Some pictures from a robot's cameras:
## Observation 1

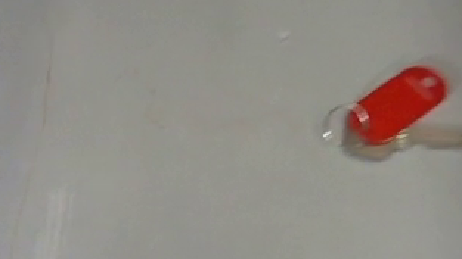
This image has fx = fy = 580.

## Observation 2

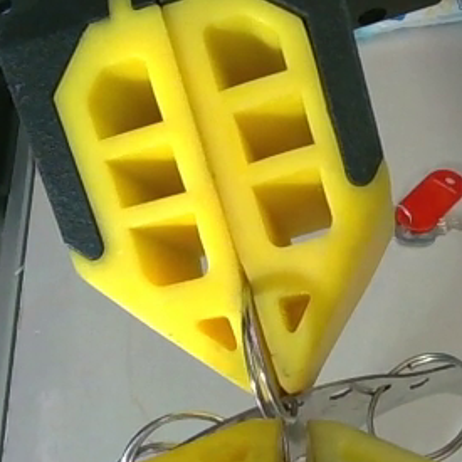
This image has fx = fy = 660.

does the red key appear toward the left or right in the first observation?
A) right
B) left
A
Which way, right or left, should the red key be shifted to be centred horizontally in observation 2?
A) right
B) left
B
